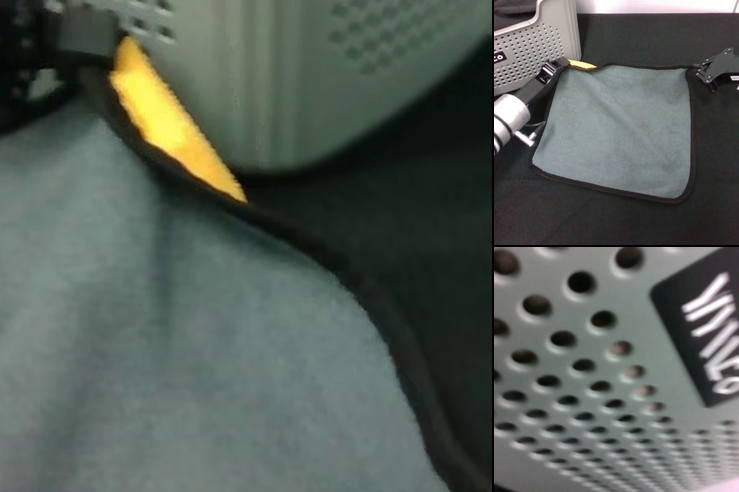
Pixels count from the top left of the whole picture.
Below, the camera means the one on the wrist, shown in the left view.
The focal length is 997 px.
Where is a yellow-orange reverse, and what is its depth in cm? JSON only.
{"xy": [167, 125], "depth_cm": 32.9}
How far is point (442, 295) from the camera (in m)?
0.326
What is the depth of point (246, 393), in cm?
27.7
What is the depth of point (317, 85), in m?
0.345
